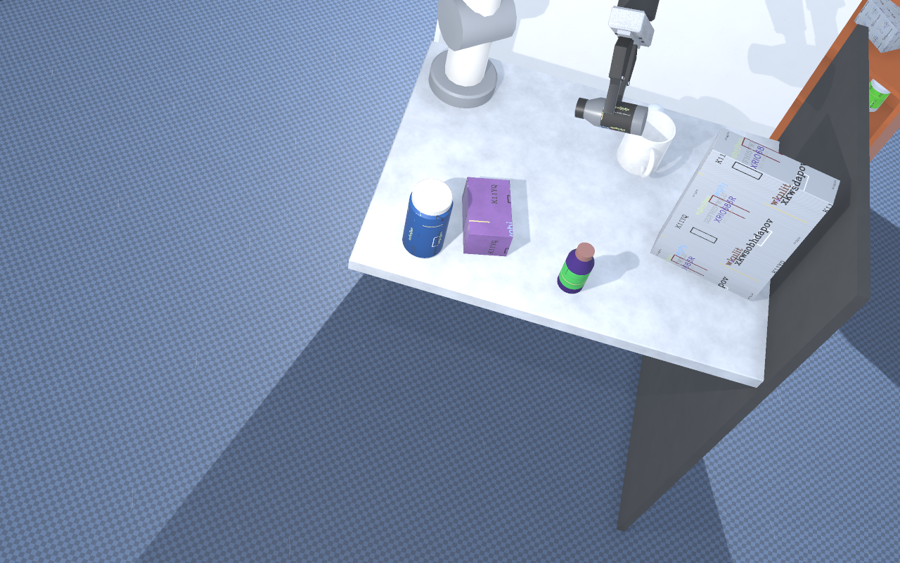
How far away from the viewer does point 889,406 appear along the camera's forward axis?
8.368 feet

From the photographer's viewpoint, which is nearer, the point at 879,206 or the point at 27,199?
the point at 27,199

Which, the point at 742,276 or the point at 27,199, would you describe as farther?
the point at 27,199

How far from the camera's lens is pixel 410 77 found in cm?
293.5

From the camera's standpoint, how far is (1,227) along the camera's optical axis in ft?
8.01

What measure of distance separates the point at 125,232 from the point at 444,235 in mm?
1282

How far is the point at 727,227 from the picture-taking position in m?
1.52

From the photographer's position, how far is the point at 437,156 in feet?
5.59

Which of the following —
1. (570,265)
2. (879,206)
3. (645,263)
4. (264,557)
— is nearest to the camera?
(570,265)

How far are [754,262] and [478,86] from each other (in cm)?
61.3

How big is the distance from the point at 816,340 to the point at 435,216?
2.038ft

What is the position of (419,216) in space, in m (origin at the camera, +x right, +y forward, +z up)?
(-0.049, 1.478, 0.105)

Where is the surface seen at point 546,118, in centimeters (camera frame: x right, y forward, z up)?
(18.9, 179.2, 31.9)

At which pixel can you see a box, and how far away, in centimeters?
(486, 217), 156.9 centimeters

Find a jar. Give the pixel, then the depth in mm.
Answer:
[427,218], 1476 mm

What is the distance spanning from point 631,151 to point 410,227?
474 mm

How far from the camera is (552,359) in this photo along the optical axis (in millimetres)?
2473

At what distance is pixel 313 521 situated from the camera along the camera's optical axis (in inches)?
84.80

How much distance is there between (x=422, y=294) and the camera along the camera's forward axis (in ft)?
8.27
